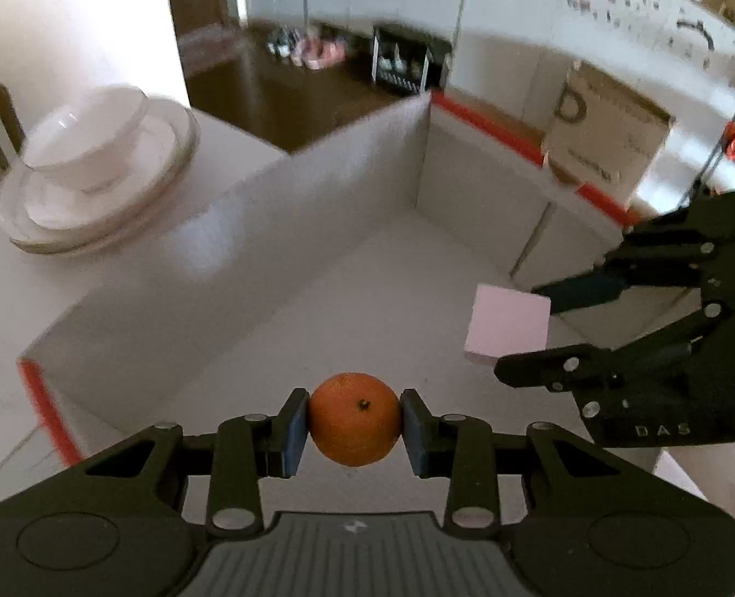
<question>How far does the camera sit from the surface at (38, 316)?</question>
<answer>Approximately 0.247 metres</answer>
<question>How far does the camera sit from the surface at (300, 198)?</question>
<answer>Approximately 0.222 metres</answer>
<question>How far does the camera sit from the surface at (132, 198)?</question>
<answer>Approximately 0.263 metres</answer>
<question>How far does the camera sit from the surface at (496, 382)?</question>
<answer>Approximately 0.245 metres</answer>
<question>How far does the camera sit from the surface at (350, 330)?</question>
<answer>Approximately 0.260 metres</answer>
